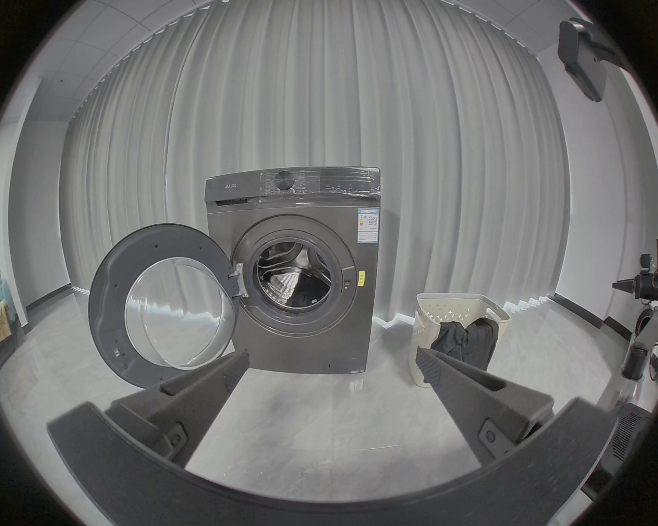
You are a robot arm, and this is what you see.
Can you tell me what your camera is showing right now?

My open gripper is facing a dark grey front-loading appliance with its round door swung open, next to a light basket holding dark fabric, in front of a long pale curtain.

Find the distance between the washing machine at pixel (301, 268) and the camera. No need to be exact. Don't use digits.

eighty-nine centimetres

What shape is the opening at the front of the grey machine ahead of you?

The opening is round.

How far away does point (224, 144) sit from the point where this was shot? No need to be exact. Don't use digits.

eighty-one centimetres

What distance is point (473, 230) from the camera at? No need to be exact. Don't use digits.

ninety-four centimetres

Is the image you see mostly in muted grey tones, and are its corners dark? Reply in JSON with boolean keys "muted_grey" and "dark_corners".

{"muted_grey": true, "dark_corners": true}

